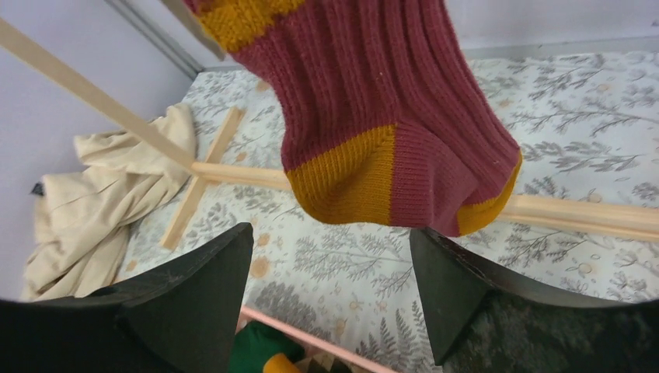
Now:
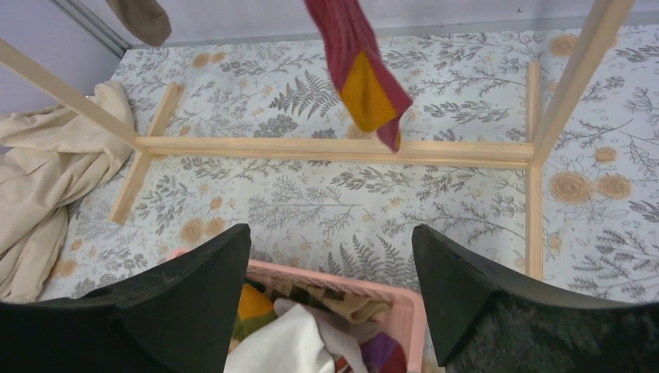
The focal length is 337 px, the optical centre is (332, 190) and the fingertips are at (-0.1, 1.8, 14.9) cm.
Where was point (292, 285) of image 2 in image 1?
[334, 357]
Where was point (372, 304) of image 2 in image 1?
out of view
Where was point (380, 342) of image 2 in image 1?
out of view
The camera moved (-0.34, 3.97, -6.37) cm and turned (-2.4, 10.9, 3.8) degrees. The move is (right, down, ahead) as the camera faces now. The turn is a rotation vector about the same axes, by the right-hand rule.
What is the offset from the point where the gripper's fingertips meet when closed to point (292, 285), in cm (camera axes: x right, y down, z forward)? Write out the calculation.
Same point in image 1: (334, 357)
Lens distortion: small
With the camera's turn undone = (334, 357) rotated by (2.4, -10.9, -3.8) degrees = (280, 344)
Parallax in y = 344 − 285 = 59 px
Pixels from centre = 344 − 190 = 154 px
Depth = (focal length × move down − pixels from centre × move ahead) / parallax = (337 × 3.97 − 154 × (-6.37)) / 59 = (1337.89 − (-980.98)) / 59 = 2318.87 / 59 = 39.3 cm
Right of the camera = (x − centre x) × depth / focal length = (292 − 332) × 39.3 / 337 = -4.7 cm
Down from the camera = (y − centre y) × depth / focal length = (285 − 190) × 39.3 / 337 = 11.1 cm
From the fingertips = (right, down, depth) − fingertips = (-4.7, 11.1, 39.3) − (-0.1, 1.8, 14.9) = (-4.6, 9.3, 24.4) cm
If I closed now, would that point be between the fingertips? no
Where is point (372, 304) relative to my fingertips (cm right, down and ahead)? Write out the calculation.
Same point in image 1: out of view, so can't triangulate
Depth by eye ≈ 35.8 cm
Right of the camera = (x − centre x) × depth / focal length = (372 − 332) × 35.8 / 337 = 4.2 cm
Down from the camera = (y − centre y) × depth / focal length = (304 − 190) × 35.8 / 337 = 12.1 cm
From the fingertips = (right, down, depth) − fingertips = (4.2, 12.1, 35.8) − (-0.1, 1.8, 14.9) = (4.3, 10.3, 20.9) cm
If I closed now, would that point be between the fingertips? no
